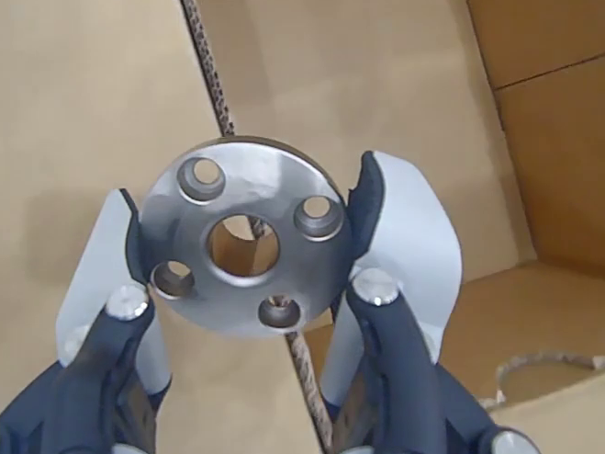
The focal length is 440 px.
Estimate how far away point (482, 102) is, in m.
0.353
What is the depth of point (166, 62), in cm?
18.2
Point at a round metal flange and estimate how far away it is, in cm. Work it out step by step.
Position in the image: (260, 181)
Edges: (235, 137), (257, 335)
Span in the image = √((257 − 235)² + (335 − 137)²) = 199 px
Actual span ≈ 5.3 cm
Distance from the camera = focal length × actual span / span in the image = 440 × 5.3 / 199 = 11.7 cm
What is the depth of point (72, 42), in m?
0.171
